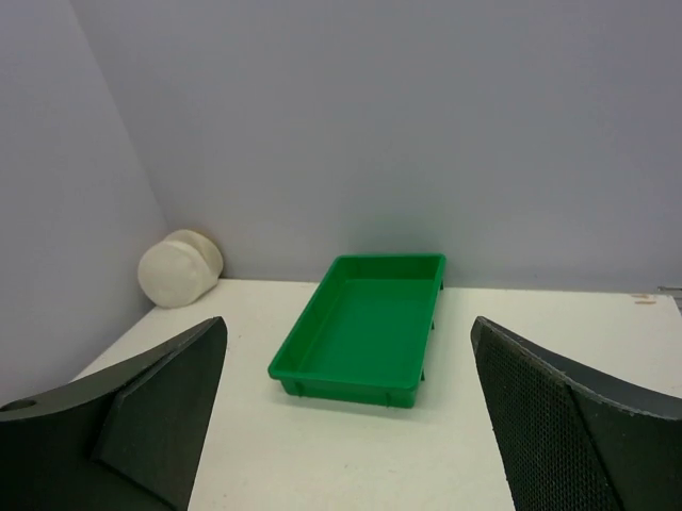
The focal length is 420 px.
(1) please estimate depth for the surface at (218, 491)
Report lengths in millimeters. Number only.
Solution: 573
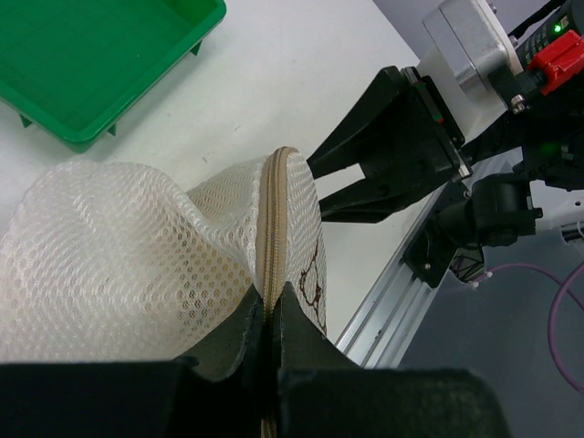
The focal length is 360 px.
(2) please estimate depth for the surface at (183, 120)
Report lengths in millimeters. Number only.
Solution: 417
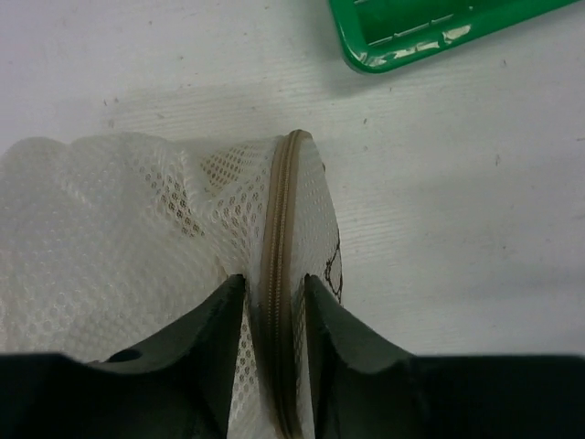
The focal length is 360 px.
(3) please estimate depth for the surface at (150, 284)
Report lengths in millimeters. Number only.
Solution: 173
